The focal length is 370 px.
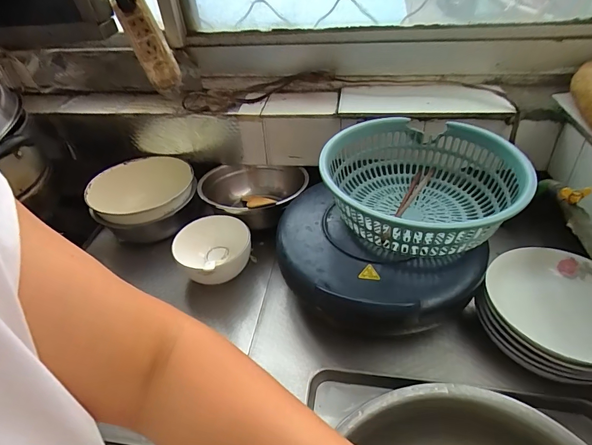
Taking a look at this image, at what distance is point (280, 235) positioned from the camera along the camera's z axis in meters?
0.590

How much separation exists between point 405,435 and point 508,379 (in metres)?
0.169

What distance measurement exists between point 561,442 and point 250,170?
0.652 m

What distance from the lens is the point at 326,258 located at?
528 millimetres

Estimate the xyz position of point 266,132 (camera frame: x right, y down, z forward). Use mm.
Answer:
(-59, -180, 738)

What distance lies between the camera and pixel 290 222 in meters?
0.600

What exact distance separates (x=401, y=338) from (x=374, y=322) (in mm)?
65

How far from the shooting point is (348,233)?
0.557 meters

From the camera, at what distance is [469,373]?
0.515 metres

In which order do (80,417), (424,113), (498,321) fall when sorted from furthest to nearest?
(424,113)
(498,321)
(80,417)

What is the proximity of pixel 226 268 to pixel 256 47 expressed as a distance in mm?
444

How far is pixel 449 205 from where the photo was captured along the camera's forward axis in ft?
1.918

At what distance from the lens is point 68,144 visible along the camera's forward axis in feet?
2.702

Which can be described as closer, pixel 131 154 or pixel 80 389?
pixel 80 389

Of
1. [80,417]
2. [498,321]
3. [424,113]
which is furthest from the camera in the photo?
[424,113]

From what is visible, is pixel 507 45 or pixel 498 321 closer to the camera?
pixel 498 321

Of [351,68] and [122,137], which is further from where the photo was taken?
[122,137]

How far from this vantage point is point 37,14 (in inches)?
26.42

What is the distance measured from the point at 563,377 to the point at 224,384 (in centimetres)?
43.0

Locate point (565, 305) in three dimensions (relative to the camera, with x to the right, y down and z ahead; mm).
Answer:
(371, 114, 509)

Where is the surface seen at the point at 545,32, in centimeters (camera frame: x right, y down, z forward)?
(43.3, -32.9, 63.9)

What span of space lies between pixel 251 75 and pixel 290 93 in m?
0.092

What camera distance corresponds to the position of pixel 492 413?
423 millimetres
